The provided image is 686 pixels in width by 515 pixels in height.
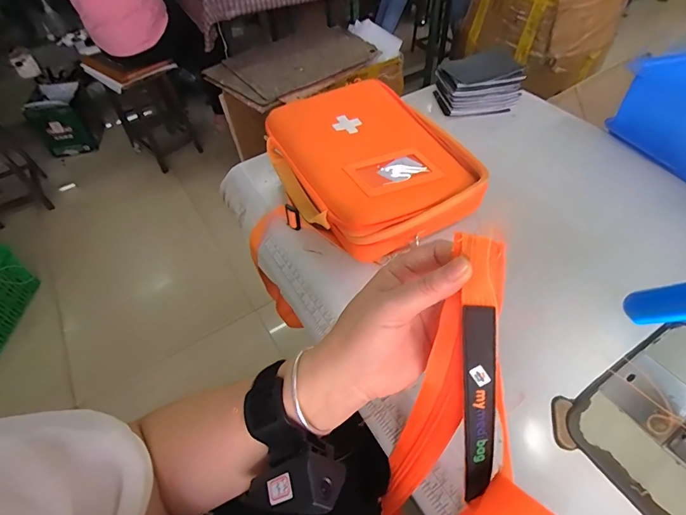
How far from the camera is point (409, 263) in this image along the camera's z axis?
0.255 m

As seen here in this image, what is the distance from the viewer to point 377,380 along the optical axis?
0.253 meters

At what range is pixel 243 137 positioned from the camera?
1.690 metres

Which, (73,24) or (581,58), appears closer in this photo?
(581,58)

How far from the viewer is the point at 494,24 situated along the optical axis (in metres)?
1.814

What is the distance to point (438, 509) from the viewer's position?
1.026 ft

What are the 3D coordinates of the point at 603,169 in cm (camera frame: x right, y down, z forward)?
(39.4, -13.4, 59.0)

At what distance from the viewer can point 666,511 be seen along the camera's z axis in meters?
0.285

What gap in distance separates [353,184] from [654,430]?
34.6 cm

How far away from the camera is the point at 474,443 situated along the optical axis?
244 millimetres

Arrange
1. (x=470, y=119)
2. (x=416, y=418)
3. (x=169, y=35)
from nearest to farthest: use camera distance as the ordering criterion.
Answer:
(x=416, y=418) → (x=470, y=119) → (x=169, y=35)

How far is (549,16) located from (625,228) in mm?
1495

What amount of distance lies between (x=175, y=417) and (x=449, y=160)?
0.400 metres

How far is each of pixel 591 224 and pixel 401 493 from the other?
0.502m

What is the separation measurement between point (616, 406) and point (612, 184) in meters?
0.388

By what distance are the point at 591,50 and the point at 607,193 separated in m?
1.583

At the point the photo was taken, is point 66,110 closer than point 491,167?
No

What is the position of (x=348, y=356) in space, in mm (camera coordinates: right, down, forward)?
(3, 61, 241)

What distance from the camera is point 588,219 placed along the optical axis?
2.004ft

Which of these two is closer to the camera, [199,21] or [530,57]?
[199,21]

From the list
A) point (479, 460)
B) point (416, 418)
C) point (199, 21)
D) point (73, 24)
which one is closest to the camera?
point (479, 460)

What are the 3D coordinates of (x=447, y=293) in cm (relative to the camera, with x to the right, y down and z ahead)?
(6.1, 2.1, 22.8)

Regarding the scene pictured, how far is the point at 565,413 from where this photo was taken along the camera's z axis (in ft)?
1.087
